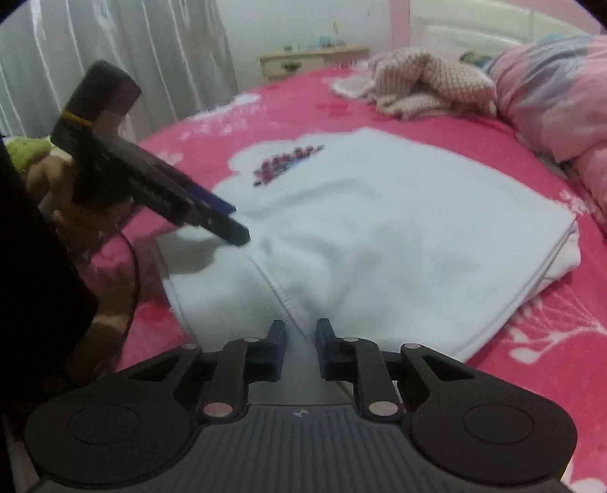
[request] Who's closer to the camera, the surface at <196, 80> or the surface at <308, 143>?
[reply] The surface at <308, 143>
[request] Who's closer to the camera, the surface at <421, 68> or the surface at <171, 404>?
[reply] The surface at <171, 404>
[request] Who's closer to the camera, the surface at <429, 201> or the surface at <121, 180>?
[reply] The surface at <121, 180>
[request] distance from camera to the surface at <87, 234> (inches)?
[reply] 7.6 inches
